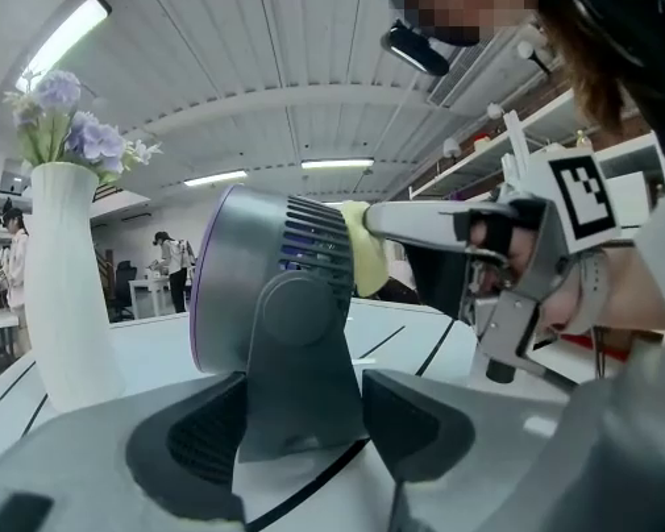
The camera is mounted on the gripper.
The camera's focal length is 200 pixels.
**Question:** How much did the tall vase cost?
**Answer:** Can't tell from the photo.

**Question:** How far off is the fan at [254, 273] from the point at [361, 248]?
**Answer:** roughly 9.2 centimetres

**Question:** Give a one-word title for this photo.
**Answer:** Workshop

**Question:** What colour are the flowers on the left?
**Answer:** The flowers are light purple.

